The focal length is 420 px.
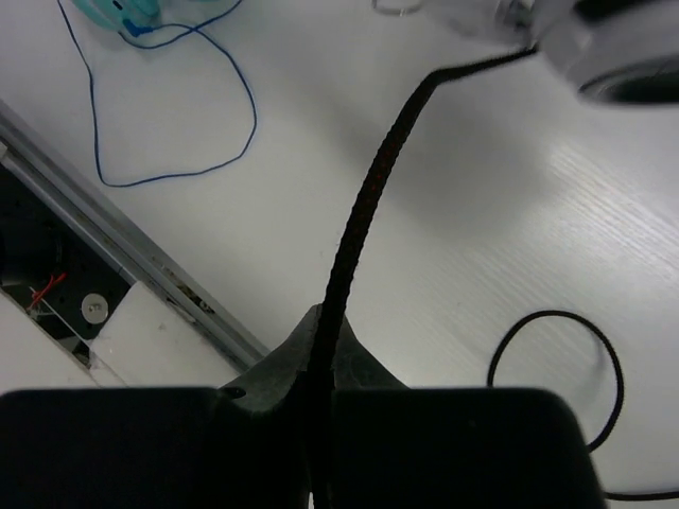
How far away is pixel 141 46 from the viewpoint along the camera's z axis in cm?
38.4

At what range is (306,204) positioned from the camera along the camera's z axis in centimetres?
35.8

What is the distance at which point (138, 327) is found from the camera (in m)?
0.394

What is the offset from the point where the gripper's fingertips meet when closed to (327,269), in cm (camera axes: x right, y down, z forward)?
(-0.7, -0.9, 20.6)

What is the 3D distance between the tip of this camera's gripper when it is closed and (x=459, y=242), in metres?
0.210

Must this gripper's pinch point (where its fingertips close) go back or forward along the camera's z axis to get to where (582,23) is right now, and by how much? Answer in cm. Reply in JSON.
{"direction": "back", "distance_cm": 3.7}

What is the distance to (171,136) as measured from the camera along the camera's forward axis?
383mm

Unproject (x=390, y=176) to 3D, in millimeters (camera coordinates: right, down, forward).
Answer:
(40, -66, 342)

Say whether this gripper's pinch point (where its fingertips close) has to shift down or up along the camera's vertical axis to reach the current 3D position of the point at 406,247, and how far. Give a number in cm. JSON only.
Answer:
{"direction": "up", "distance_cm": 2.7}

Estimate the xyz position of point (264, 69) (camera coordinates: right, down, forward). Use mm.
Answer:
(-67, -164, 363)

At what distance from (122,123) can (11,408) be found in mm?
427

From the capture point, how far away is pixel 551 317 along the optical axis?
0.318 m

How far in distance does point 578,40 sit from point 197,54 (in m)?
0.347

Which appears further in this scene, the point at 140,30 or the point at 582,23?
the point at 140,30

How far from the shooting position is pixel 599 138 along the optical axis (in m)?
0.307

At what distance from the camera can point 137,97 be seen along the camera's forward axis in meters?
0.390

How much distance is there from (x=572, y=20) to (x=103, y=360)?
446mm

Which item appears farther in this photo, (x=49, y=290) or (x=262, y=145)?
(x=49, y=290)

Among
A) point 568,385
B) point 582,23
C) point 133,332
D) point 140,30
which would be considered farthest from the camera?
point 133,332

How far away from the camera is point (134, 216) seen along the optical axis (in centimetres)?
39.5

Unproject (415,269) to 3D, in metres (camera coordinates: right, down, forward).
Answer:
(0.060, 0.010, 0.340)

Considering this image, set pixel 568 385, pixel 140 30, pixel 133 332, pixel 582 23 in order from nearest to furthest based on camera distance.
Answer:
pixel 582 23 < pixel 568 385 < pixel 140 30 < pixel 133 332

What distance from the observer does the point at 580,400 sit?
1.031 feet

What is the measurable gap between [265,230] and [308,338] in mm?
269

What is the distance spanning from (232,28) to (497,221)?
11.10 inches

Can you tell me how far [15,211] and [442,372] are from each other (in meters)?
0.438

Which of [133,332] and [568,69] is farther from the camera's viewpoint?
[133,332]
